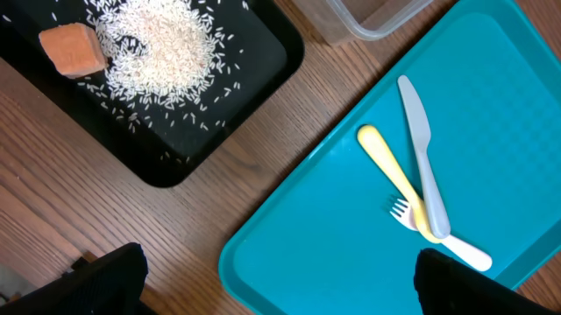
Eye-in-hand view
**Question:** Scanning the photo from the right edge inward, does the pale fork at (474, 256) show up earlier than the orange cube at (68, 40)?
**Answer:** yes

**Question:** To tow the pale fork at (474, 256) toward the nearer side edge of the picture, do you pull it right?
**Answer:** yes

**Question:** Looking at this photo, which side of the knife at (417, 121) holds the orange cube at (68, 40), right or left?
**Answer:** left

